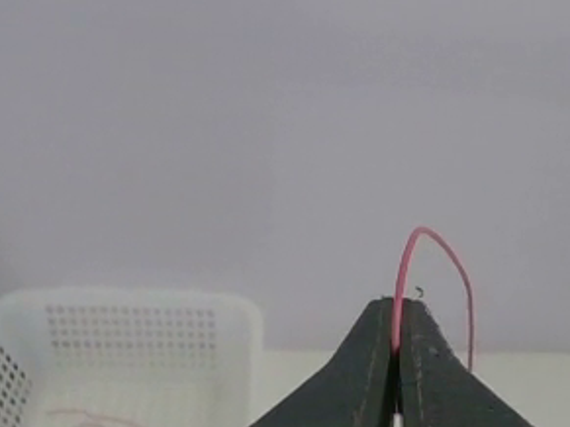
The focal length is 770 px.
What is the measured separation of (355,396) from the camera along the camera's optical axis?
0.311 feet

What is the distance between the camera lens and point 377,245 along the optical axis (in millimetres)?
739

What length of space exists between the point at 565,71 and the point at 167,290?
43.7cm

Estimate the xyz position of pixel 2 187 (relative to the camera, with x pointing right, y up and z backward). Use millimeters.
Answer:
(-239, 22, -703)

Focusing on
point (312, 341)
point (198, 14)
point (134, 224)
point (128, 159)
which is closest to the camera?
point (198, 14)

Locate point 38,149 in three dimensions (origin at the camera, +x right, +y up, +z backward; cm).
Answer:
(-20.1, 5.2, -67.3)

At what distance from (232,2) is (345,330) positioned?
39.6 cm

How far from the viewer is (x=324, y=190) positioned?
69.2 cm

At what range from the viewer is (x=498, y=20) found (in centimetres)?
56.6

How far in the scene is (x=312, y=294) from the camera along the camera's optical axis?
0.793 m

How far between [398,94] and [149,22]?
0.196 meters

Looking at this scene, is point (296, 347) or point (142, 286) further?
point (296, 347)

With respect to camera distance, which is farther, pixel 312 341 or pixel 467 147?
pixel 312 341

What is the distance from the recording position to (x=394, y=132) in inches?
25.35

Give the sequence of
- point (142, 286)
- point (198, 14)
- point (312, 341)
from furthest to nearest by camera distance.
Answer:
1. point (312, 341)
2. point (142, 286)
3. point (198, 14)

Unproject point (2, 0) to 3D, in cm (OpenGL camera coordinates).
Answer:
(-19.6, 15.0, -57.9)

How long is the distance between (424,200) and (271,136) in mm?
154

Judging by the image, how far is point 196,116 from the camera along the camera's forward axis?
642mm

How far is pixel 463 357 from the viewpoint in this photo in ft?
2.817

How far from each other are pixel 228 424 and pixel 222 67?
1.176 feet

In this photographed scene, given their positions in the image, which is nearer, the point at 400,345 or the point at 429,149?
the point at 400,345

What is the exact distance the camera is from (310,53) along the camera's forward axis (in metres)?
0.595

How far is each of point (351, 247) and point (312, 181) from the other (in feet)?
0.305
